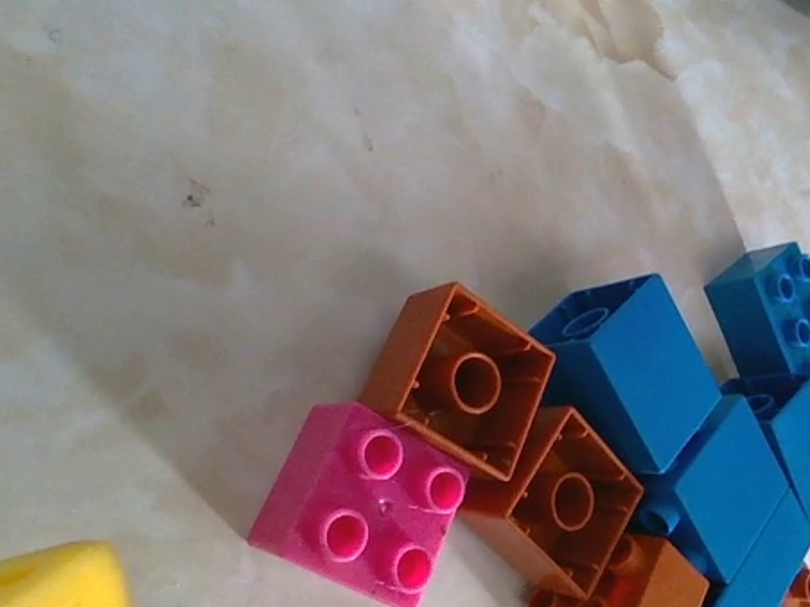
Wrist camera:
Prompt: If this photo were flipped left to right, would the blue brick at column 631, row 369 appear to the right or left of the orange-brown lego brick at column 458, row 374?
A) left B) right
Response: A

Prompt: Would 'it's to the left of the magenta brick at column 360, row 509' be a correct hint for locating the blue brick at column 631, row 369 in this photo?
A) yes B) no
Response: B

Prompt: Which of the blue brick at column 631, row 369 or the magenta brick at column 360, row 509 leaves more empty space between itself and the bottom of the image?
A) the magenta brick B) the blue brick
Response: B

